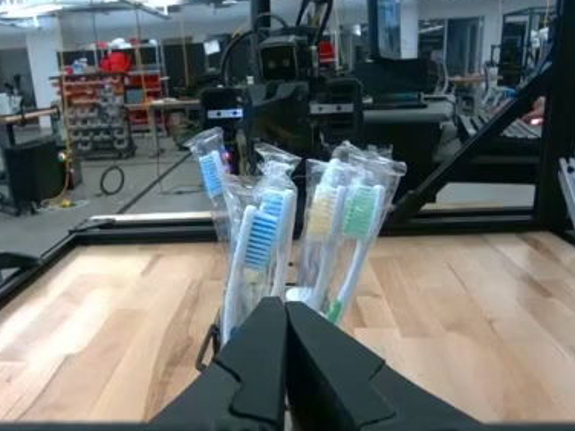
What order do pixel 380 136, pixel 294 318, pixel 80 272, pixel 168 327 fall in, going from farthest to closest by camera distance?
pixel 380 136 → pixel 80 272 → pixel 168 327 → pixel 294 318

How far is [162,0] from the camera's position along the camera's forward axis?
4.678m

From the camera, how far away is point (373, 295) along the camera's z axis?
608 mm

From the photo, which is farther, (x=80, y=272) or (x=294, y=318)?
(x=80, y=272)

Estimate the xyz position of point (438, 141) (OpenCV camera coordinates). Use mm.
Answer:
(308, -152, 1065)

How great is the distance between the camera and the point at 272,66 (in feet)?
1.910

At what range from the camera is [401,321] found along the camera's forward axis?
21.59 inches

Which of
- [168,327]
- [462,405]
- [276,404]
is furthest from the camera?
[168,327]

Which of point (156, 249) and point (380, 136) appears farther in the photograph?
point (380, 136)

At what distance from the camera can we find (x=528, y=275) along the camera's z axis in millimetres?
647

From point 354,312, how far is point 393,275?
0.389 feet

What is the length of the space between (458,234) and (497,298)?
0.225m

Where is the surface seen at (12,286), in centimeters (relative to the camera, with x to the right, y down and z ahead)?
(-37.2, 9.6, 63.2)

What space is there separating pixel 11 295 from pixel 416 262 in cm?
55.3

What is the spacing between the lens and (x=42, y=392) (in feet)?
1.422

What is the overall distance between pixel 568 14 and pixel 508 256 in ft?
1.095

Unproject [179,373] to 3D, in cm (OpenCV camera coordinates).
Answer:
(-10.4, 15.2, 46.2)

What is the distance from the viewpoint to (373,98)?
1259mm

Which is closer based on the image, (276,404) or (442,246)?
(276,404)

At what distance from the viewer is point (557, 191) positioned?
78.3 cm

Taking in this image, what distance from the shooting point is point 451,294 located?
0.606 m

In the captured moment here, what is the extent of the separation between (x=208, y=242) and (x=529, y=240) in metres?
0.493

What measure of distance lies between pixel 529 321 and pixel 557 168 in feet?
1.081
